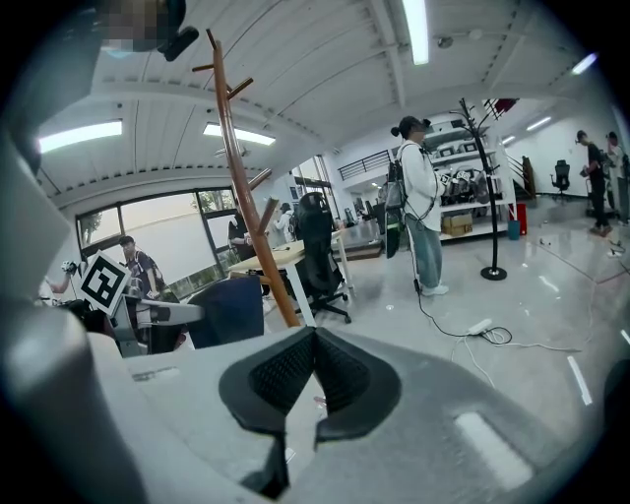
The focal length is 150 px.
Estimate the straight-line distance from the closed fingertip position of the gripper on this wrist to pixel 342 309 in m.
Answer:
1.499

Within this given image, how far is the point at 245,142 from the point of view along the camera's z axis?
2290mm

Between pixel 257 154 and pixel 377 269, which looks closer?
pixel 377 269

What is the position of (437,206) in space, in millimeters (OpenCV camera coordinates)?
(977, -393, 976)

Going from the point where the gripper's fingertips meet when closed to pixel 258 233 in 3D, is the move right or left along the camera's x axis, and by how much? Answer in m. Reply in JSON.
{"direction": "left", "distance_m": 0.113}

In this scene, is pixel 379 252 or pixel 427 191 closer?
pixel 427 191

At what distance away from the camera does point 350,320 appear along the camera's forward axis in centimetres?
124.3

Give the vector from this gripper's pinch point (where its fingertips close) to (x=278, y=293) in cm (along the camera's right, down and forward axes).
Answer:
(-8.0, 3.5, 21.8)

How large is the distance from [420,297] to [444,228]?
5.365ft

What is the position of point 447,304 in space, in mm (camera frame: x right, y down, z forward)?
(1108, 422, 984)

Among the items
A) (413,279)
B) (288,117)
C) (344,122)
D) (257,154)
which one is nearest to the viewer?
(413,279)

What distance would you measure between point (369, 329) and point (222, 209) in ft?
12.399

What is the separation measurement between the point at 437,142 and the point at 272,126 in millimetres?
2969

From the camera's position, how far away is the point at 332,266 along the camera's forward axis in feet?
4.055

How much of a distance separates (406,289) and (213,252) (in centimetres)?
364.1

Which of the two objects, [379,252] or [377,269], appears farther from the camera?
[379,252]

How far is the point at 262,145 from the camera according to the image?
2594 mm

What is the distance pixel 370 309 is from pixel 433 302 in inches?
23.00

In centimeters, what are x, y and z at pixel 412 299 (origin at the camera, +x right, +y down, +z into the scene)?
(91.4, 42.7, 123.7)

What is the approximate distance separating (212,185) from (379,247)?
3.929m

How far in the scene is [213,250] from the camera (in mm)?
2954

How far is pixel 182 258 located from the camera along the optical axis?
97.53 inches

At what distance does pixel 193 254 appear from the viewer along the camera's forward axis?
265.7 centimetres

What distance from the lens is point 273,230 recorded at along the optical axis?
11.429 feet

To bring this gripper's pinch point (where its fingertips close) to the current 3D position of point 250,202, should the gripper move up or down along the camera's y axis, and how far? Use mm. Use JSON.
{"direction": "up", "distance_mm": 164}

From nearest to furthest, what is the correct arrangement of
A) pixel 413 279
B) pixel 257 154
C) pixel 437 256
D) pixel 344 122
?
pixel 437 256 < pixel 413 279 < pixel 344 122 < pixel 257 154

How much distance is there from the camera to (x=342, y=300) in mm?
1651
